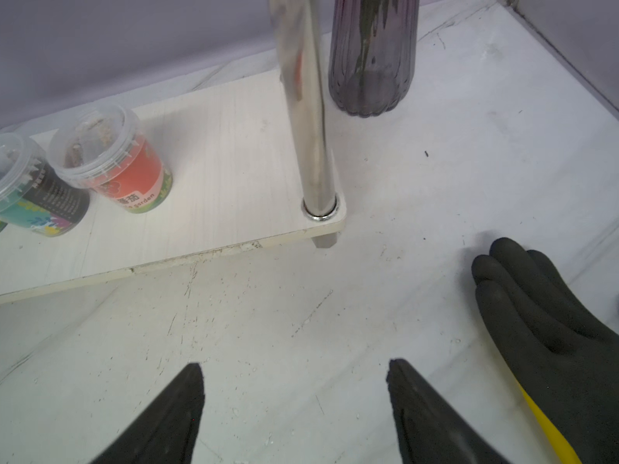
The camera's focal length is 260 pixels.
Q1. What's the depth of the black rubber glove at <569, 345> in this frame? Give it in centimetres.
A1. 18.7 centimetres.

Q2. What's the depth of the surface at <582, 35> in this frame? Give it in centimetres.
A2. 36.6 centimetres.

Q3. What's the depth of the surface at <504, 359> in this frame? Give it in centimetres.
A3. 19.7 centimetres.

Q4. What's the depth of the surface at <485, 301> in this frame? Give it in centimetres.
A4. 20.9 centimetres.

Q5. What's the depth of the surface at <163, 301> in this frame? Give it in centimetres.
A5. 26.4 centimetres.

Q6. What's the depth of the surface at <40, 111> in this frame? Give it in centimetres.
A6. 45.5 centimetres.

